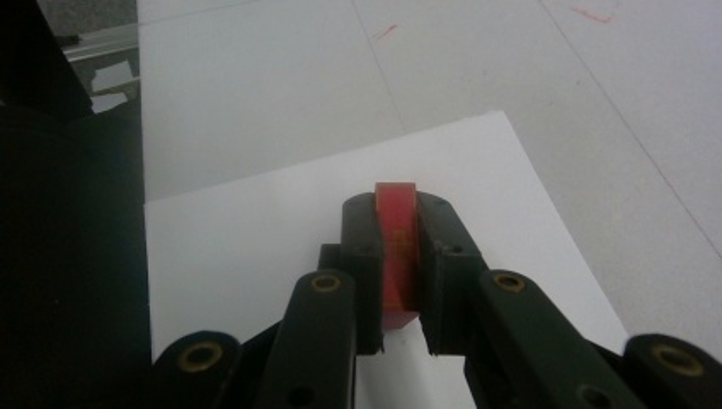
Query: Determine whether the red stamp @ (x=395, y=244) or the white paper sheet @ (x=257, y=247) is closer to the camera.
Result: the red stamp
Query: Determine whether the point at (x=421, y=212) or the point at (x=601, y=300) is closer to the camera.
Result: the point at (x=421, y=212)
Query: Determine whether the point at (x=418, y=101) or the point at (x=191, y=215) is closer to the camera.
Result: the point at (x=191, y=215)
